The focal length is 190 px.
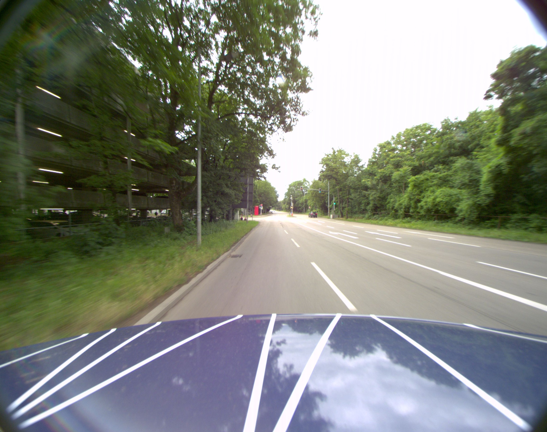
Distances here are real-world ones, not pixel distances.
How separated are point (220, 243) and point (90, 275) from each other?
14.5 ft

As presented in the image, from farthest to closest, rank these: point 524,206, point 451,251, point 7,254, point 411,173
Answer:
1. point 411,173
2. point 524,206
3. point 7,254
4. point 451,251

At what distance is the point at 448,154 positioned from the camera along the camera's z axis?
2135cm

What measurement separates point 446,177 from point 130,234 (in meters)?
28.2

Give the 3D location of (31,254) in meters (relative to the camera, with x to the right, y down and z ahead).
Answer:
(-9.66, 1.43, 7.65)

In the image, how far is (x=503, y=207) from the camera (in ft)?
42.1

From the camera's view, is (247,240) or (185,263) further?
(247,240)

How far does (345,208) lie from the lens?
42.1 m

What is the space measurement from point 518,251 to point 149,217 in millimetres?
27197

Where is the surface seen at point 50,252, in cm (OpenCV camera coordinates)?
(-970, 148, 833)

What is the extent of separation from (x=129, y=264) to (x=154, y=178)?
19.4 meters

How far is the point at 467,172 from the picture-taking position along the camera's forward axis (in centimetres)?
1390

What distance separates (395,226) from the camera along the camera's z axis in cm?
2014

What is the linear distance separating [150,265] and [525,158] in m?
19.8

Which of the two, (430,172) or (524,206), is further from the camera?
(430,172)

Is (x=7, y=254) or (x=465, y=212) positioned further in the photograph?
(x=465, y=212)

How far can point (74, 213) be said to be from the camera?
13587 mm

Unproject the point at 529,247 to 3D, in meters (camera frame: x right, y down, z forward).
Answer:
(11.50, 1.31, 8.68)

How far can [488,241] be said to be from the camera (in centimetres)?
1023

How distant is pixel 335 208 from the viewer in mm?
49121

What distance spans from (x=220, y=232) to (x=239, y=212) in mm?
17158

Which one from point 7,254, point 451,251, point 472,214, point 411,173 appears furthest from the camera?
point 411,173

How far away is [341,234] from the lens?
1346 cm
